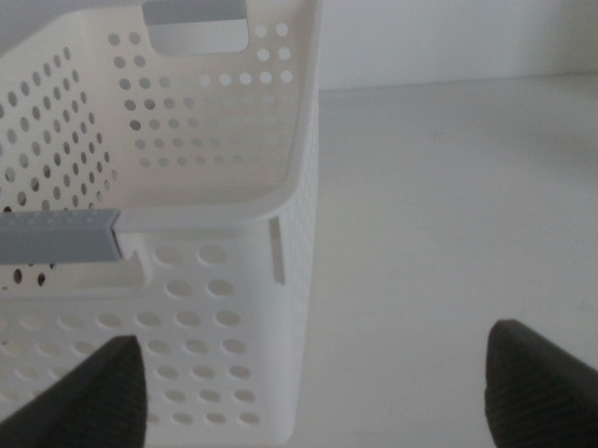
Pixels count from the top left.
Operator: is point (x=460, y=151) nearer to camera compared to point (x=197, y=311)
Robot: No
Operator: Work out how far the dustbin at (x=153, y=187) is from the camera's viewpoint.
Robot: 46 centimetres.
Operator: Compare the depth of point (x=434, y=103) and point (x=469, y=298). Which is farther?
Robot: Looks like point (x=434, y=103).
